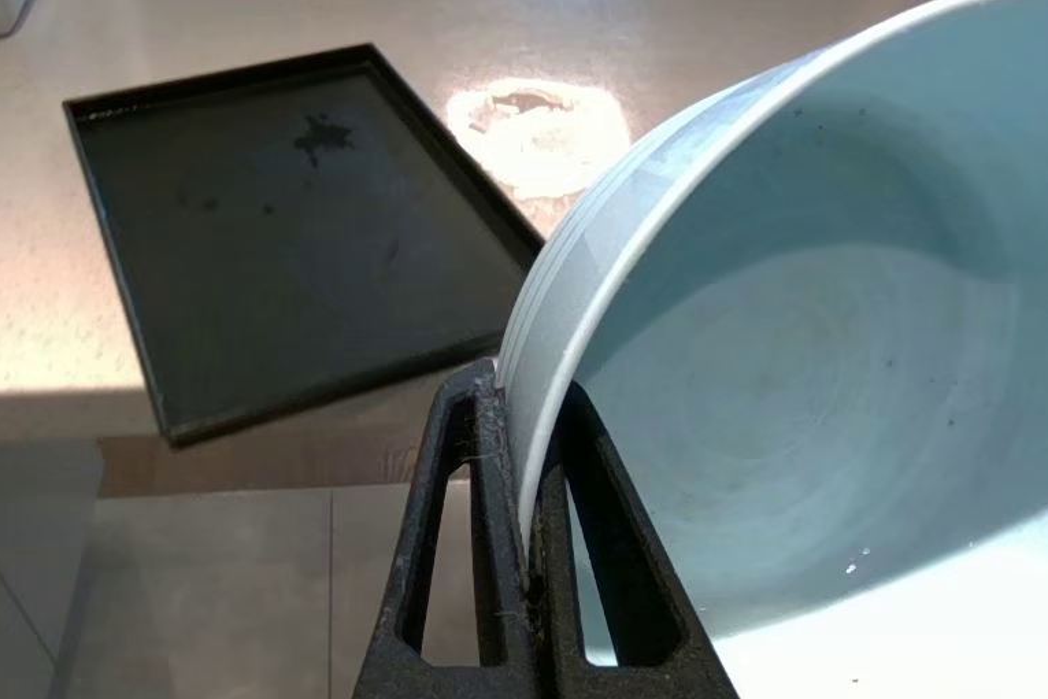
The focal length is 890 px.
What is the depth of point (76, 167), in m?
0.619
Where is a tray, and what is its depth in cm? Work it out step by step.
Location: (318, 243)
Opposite edges: (116, 276), (478, 169)
Size in the image = sqrt((478 - 116)**2 + (276 - 169)**2) = 377 px
Real size ~ 24.3 cm
Depth = focal length * real size / size in the image = 890 * 24.3 / 377 = 57.4 cm
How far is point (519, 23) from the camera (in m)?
0.795
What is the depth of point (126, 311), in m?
0.487
